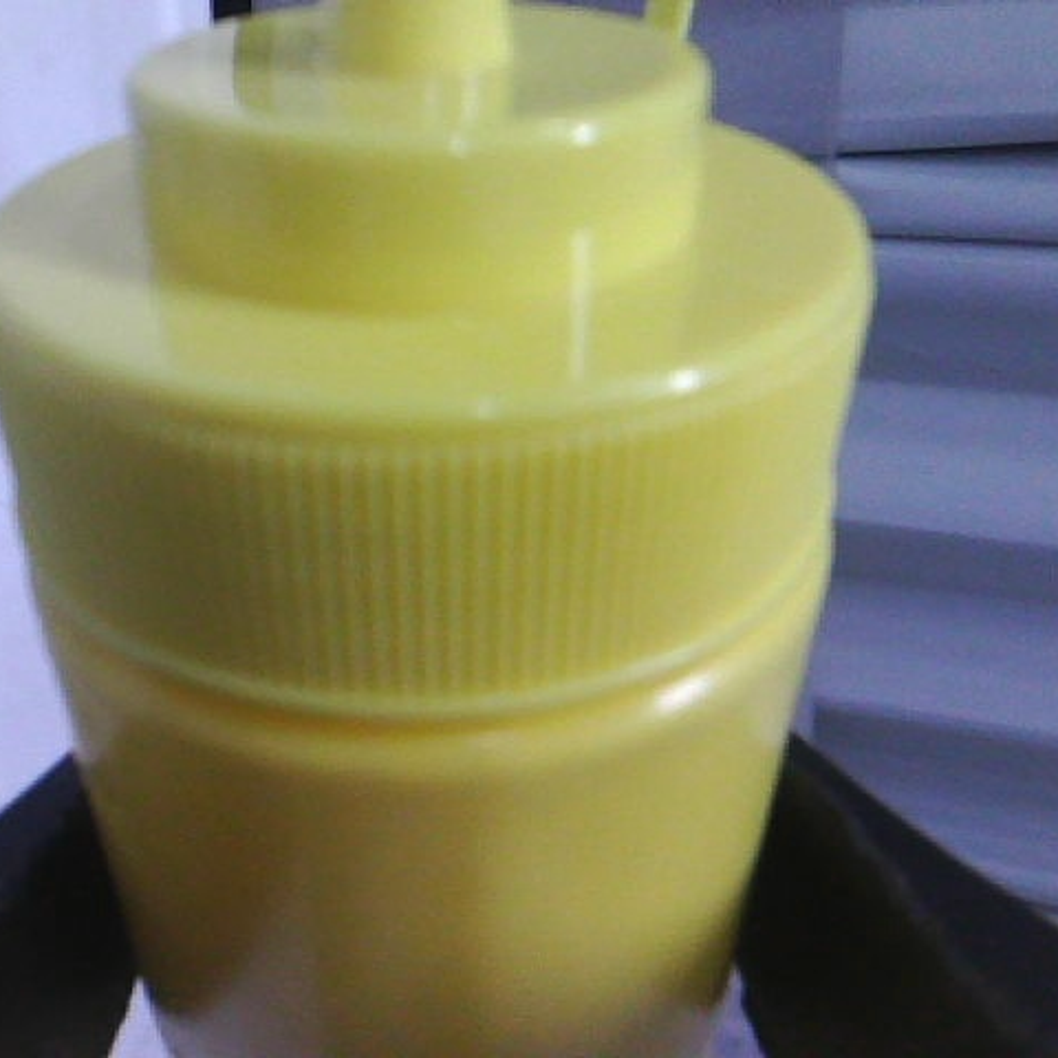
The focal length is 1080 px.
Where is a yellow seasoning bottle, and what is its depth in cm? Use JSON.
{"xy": [422, 373], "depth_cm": 5.8}
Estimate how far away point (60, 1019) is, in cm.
6.6
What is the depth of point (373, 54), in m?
0.07
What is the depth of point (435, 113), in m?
0.06
